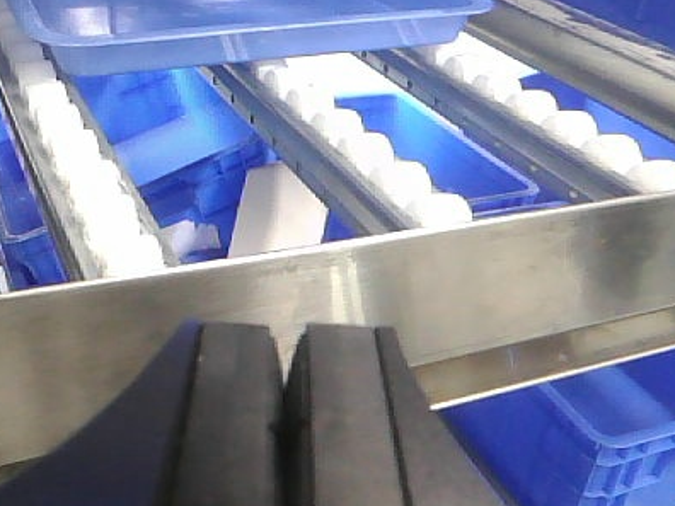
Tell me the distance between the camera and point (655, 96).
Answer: The camera is separated from point (655, 96) by 0.564 meters.
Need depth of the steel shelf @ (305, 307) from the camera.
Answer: The camera's distance to the steel shelf @ (305, 307) comes out to 0.320 meters.
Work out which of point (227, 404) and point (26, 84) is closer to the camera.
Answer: Looking at point (227, 404) and point (26, 84), what sits nearer the lens is point (227, 404).
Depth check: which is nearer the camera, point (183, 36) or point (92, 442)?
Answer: For point (183, 36) versus point (92, 442), closer to the camera is point (92, 442).
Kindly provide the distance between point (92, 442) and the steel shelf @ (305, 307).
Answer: The steel shelf @ (305, 307) lies at a distance from point (92, 442) of about 0.236 meters.
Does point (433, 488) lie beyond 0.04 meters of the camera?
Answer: Yes.
